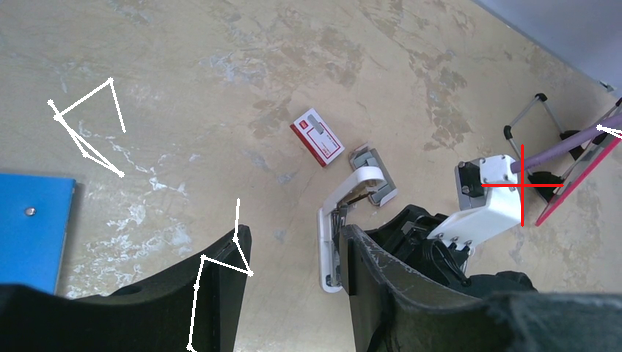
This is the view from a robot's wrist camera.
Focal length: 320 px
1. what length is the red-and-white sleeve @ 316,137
approximately 69 millimeters
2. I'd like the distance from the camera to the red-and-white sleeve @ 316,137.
approximately 400 millimeters
